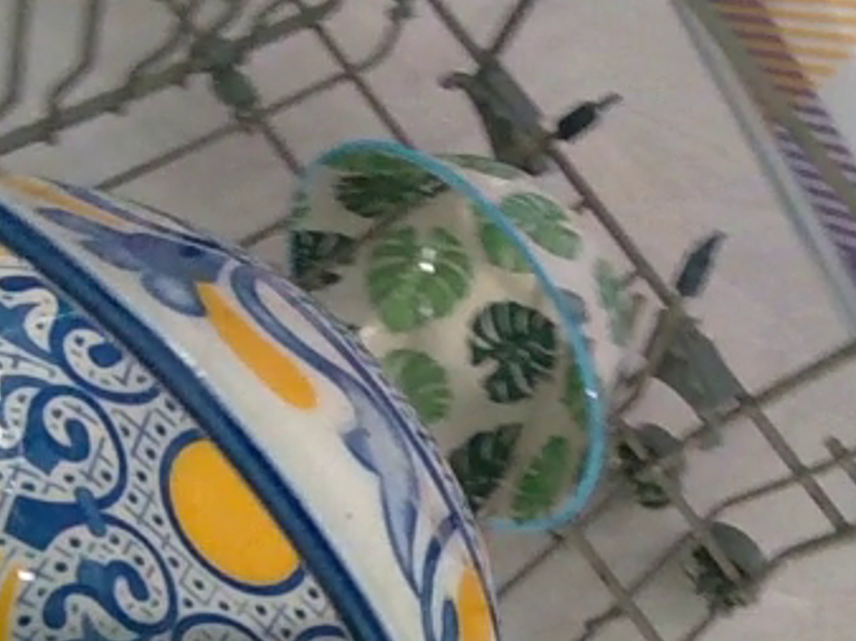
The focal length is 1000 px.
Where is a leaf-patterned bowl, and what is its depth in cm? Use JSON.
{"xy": [477, 285], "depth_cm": 32.6}
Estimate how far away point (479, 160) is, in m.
0.266
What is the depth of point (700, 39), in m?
0.537
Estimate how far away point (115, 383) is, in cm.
13.4
